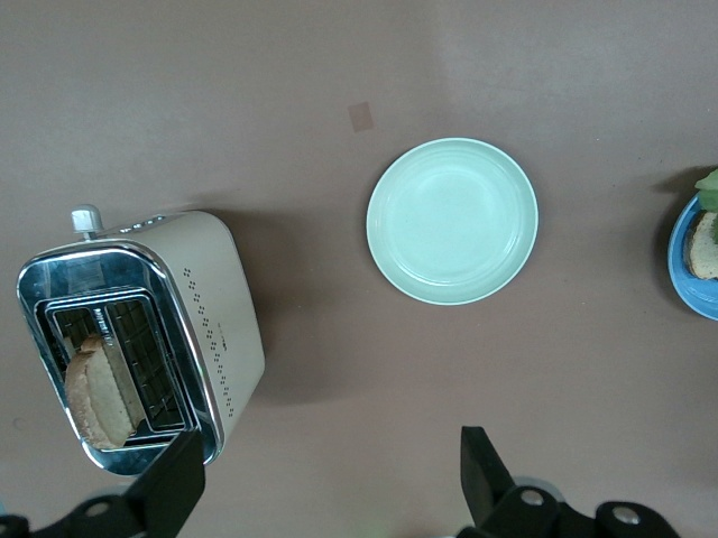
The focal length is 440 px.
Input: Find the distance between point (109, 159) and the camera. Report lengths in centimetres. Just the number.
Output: 53.3
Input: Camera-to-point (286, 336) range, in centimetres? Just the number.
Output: 59.5
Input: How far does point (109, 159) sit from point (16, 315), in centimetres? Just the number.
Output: 27.5
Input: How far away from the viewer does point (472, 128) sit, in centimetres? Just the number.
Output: 50.0
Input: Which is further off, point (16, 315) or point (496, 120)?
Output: point (16, 315)
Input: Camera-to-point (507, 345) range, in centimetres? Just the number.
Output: 58.1
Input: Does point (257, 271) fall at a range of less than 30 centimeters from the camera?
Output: No
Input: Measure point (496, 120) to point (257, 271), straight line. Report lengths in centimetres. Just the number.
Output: 34.5
